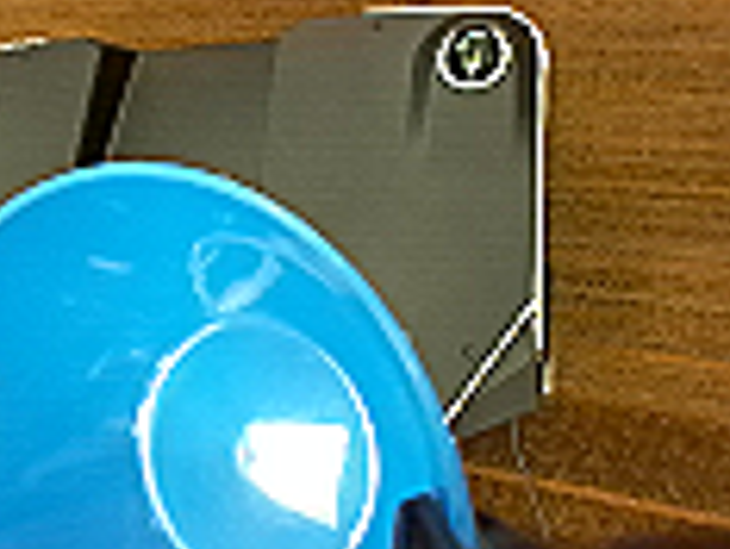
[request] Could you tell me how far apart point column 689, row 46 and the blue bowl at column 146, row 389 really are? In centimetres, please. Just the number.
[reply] 61.6
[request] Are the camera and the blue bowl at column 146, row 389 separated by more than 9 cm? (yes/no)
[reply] yes
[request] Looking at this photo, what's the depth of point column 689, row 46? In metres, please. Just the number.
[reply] 0.573
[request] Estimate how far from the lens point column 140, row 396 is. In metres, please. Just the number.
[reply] 0.190
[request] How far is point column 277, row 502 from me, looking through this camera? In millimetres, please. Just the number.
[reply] 184
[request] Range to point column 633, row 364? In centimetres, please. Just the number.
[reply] 60.5
